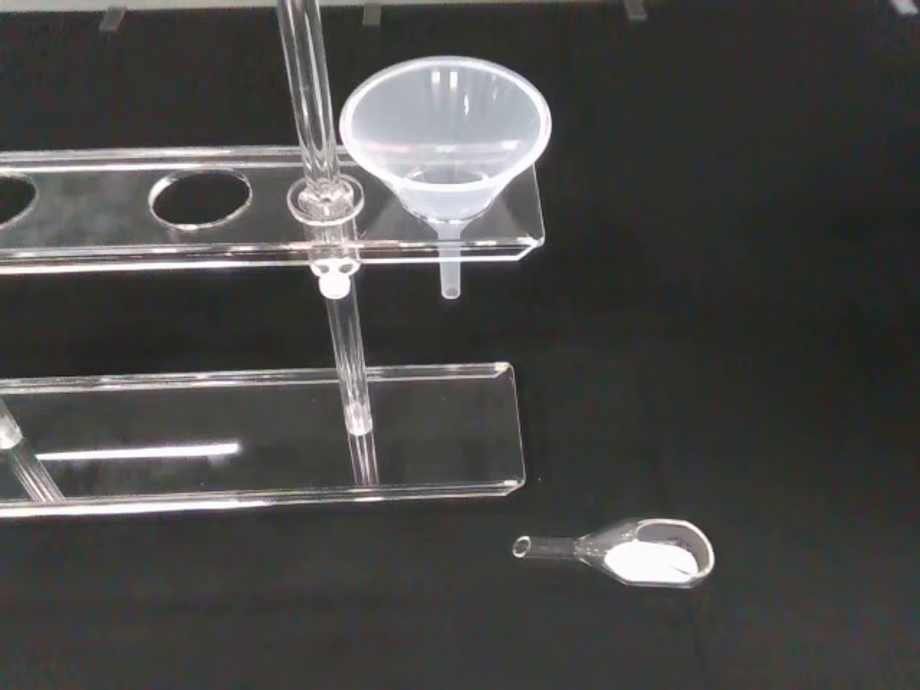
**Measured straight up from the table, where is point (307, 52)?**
Point (307, 52) is 25.8 centimetres above the table.

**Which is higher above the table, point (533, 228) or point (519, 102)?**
The one that's higher is point (519, 102).

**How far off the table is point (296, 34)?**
Relative to the table, the height of point (296, 34) is 26.5 centimetres.

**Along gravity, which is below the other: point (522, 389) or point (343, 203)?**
Of point (522, 389) and point (343, 203), point (522, 389) is lower.

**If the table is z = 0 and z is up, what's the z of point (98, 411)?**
Measured up from the table, point (98, 411) is at 0.0 centimetres.

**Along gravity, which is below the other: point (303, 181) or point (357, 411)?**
The one that's lower is point (357, 411).

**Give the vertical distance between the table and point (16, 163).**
Relative to the table, the height of point (16, 163) is 18.4 centimetres.

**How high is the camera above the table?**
The lens's height over the table is 44.0 centimetres.

